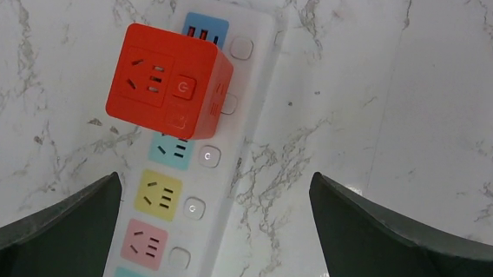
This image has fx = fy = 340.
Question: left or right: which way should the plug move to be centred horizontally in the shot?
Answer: right

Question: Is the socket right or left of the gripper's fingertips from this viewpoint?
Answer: left

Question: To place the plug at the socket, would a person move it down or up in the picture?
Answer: down

